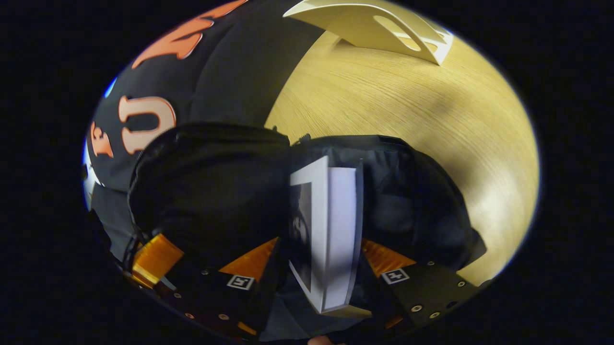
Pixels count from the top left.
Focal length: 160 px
Question: Please estimate how far the spot at <407, 263> lies from the dark cover at <331, 230>.
Answer: 6.1 cm

Question: Tell me how far into the scene the spot at <407, 263> sits, measured from the camera.
Answer: 6.8 cm

Question: For this image, determine the depth of the dark cover at <331, 230>.
Answer: 8.4 cm

Question: The spot at <367, 262> or the spot at <270, 109>: which one is nearer the camera?
Answer: the spot at <367, 262>

Question: Which is the more faraway one, the spot at <392, 90> or the spot at <362, 84>?
Answer: the spot at <362, 84>

